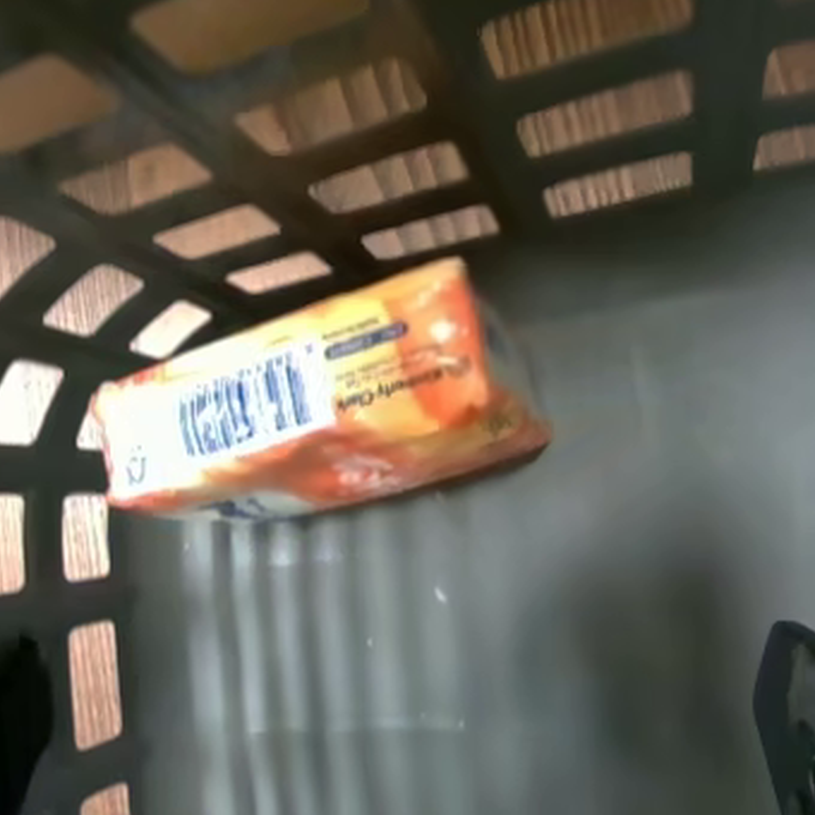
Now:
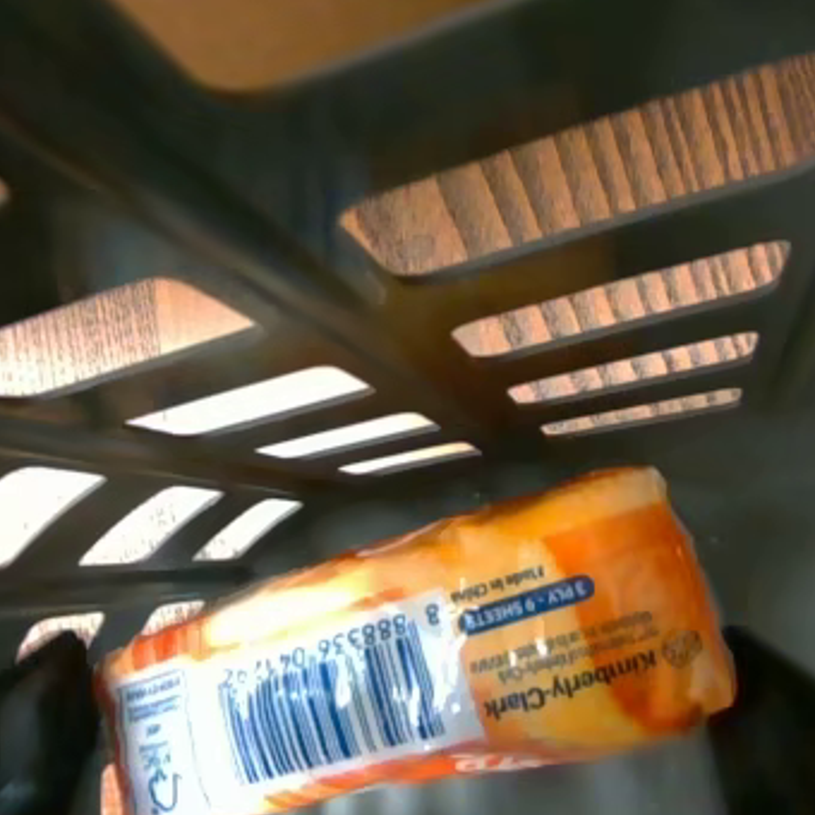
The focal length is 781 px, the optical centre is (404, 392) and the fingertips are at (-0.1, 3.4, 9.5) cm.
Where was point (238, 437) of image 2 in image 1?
[139, 222]
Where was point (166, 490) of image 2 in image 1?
[102, 267]
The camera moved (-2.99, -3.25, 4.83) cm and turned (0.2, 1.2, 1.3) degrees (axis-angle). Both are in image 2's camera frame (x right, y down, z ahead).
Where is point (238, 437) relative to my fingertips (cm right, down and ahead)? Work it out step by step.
Match in image 1: (139, 222)
Lens distortion: small
Corrected for the turn = (139, 222) rotated by (-0.2, -1.2, -1.3) degrees = (117, 230)
Shift in y = 230 − 437 = -207 px
Pixels from centre = 230 − 392 = -162 px
Depth = (focal length × move down − pixels from centre × move ahead) / shift = (781 × (-3.25) − (-162) × 4.83) / (-207) = (-2538.25 − (-782.46)) / (-207) = -1755.79 / (-207) = 8.5 cm
Right of the camera = (x − centre x) × depth / focal length = (238 − 404) × 8.5 / 781 = -1.8 cm
Down from the camera = (y − centre y) × depth / focal length = (437 − 392) × 8.5 / 781 = 0.5 cm
Offset = (right, down, depth) − fingertips = (-1.8, 0.5, 8.5) − (-0.1, 3.4, 9.5) = (-1.7, -2.9, -1.0) cm
Between the fingers? no
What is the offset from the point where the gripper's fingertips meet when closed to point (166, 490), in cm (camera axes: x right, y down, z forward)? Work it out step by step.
Match in image 1: (102, 267)
Lens distortion: small
Corrected for the turn = (102, 267) rotated by (-0.2, -1.2, -1.3) degrees = (80, 276)
Shift in y = 276 − 490 = -214 px
Pixels from centre = 276 − 392 = -116 px
Depth = (focal length × move down − pixels from centre × move ahead) / shift = (781 × (-3.25) − (-116) × 4.83) / (-214) = (-2538.25 − (-560.28)) / (-214) = -1977.97 / (-214) = 9.2 cm
Right of the camera = (x − centre x) × depth / focal length = (166 − 404) × 9.2 / 781 = -2.8 cm
Down from the camera = (y − centre y) × depth / focal length = (490 − 392) × 9.2 / 781 = 1.2 cm
Offset = (right, down, depth) − fingertips = (-2.8, 1.2, 9.2) − (-0.1, 3.4, 9.5) = (-2.7, -2.2, -0.3) cm
Between the fingers? no
